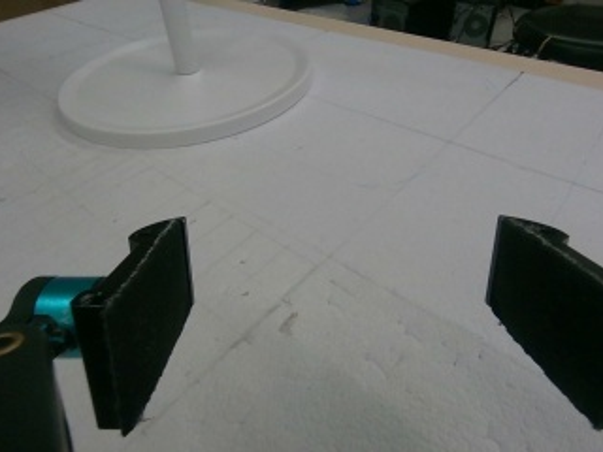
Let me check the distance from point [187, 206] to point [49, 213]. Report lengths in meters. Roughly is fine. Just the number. 0.08
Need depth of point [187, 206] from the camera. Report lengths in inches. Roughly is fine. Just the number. 9
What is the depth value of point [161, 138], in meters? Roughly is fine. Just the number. 0.27
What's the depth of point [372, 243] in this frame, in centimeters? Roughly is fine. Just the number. 20
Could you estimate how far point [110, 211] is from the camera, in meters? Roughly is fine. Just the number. 0.23
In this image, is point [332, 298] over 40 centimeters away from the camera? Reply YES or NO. NO
